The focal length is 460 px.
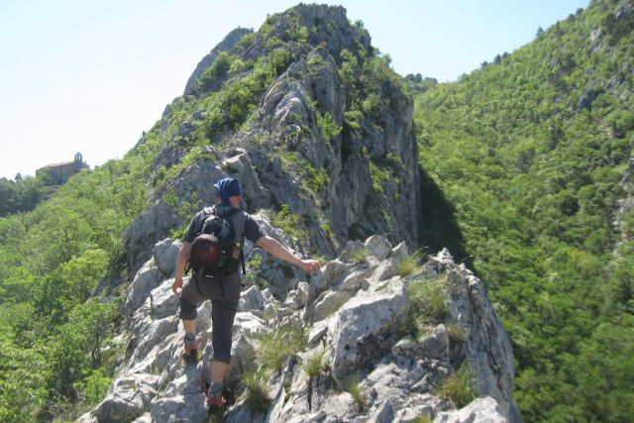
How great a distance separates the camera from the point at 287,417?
5.75 meters

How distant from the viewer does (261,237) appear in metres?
6.38

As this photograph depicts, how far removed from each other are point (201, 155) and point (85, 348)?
8.47 metres

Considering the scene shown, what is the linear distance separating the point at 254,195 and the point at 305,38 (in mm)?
41327

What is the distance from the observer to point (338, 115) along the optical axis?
3769 cm

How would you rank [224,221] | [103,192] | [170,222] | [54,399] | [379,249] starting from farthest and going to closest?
[103,192] → [170,222] → [54,399] → [379,249] → [224,221]

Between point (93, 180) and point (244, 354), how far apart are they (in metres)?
69.3

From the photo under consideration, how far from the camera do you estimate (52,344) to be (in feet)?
56.1

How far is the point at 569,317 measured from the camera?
66375 mm

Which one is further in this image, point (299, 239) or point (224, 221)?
point (299, 239)

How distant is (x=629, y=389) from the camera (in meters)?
52.3

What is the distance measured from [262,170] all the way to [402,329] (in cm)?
1511

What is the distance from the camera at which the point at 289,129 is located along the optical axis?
25125mm

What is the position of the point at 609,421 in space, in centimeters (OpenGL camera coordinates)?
(3184, -2284, -4981)

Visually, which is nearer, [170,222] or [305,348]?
[305,348]

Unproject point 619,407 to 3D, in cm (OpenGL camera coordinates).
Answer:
(3302, -2140, -4997)

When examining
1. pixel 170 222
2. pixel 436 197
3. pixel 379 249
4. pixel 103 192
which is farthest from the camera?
pixel 436 197

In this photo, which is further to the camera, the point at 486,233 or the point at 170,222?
the point at 486,233

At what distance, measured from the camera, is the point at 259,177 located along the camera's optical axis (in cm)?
2002

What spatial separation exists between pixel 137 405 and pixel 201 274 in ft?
8.66

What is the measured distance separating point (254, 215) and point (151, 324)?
20.9ft

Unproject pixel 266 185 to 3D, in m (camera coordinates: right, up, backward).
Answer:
(-2.17, 1.12, -19.84)

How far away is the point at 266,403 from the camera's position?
619cm
